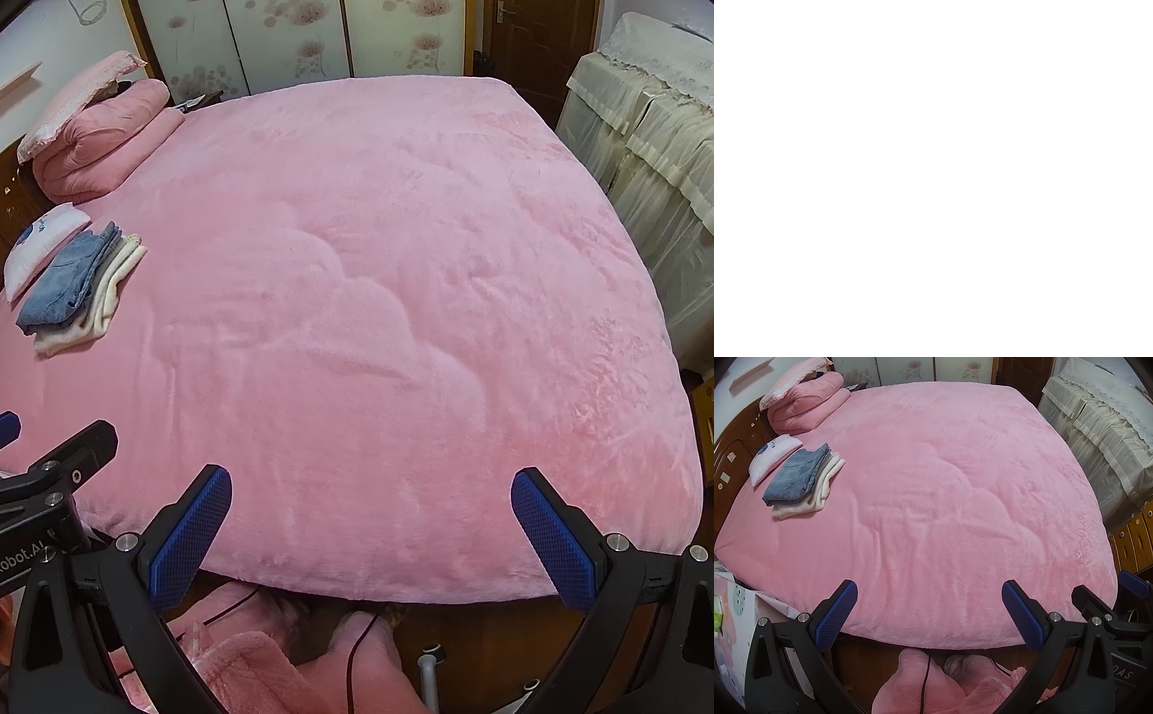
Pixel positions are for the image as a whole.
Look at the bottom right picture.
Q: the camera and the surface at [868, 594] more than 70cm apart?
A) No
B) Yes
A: A
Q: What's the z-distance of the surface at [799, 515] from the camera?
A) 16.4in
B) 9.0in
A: A
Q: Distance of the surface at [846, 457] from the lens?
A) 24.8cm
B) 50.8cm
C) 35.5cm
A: B
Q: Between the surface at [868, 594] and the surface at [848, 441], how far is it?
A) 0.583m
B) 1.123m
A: A
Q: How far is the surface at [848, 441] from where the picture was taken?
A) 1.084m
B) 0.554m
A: B
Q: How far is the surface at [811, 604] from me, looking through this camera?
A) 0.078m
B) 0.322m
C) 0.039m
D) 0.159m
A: B
